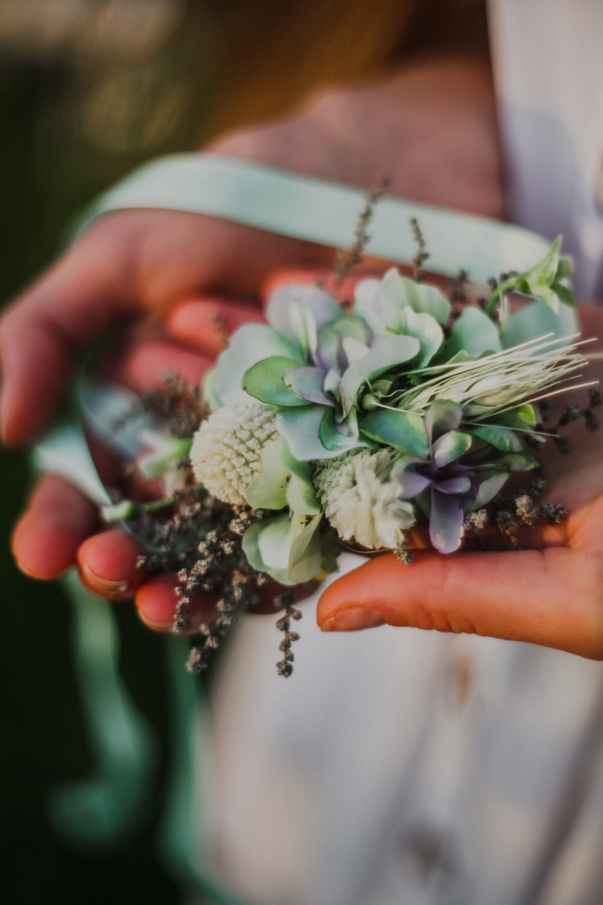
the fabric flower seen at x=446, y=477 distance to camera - 189 millimetres.
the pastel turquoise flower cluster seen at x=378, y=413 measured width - 68 millimetres.
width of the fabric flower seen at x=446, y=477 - 34 millimetres.
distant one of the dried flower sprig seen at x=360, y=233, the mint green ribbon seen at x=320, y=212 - The mint green ribbon.
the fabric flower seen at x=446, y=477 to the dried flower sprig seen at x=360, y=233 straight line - 79 millimetres.
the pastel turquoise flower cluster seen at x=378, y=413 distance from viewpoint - 190 millimetres.
